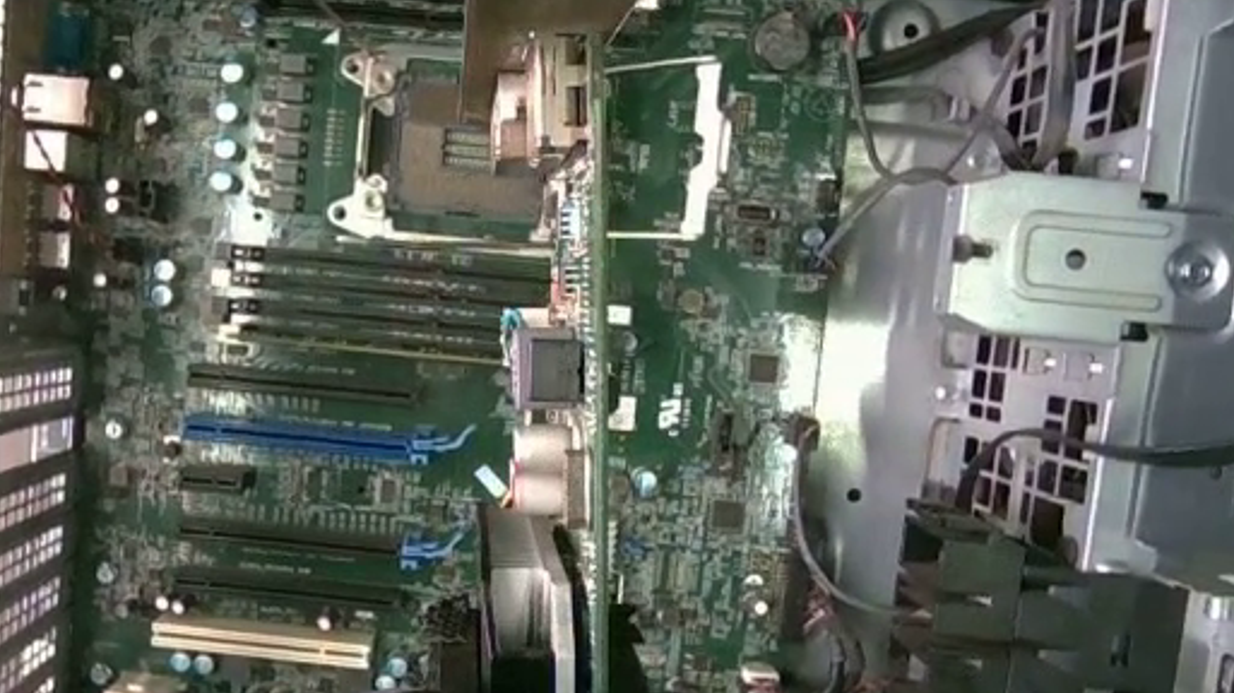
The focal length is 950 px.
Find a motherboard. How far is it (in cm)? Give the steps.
Pixel: (376, 318)
Edge pixels: (83, 290), (817, 350)
Size in the image = √((817 - 83)² + (350 - 290)²) = 736 px
Physical size ≈ 28.7 cm
Depth = focal length · physical size / size in the image = 950 · 28.7 / 736 = 37.0 cm
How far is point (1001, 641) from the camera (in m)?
0.30
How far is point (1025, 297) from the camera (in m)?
0.28
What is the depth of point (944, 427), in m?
0.38
